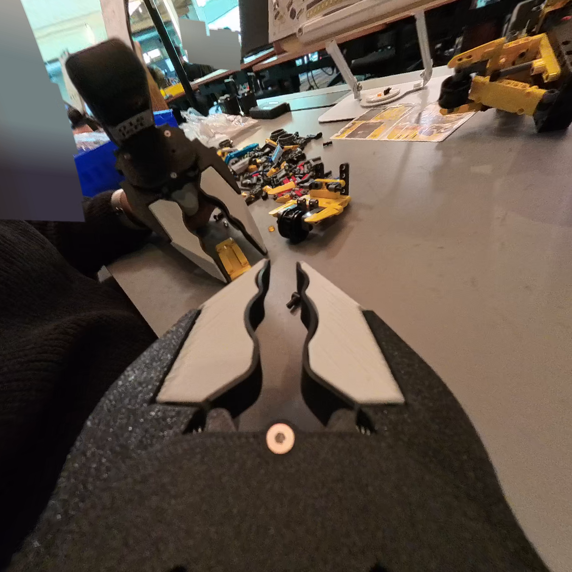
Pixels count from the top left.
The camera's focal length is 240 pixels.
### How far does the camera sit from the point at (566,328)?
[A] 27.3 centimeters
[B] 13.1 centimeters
[B]

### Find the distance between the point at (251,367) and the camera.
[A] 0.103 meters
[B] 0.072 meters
[B]

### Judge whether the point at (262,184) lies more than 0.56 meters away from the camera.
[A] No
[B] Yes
[A]

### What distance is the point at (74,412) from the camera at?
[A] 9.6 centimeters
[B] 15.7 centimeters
[B]

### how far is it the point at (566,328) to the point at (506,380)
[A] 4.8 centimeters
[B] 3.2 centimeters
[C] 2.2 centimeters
[A]

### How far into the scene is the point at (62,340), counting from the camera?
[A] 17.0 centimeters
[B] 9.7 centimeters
[A]

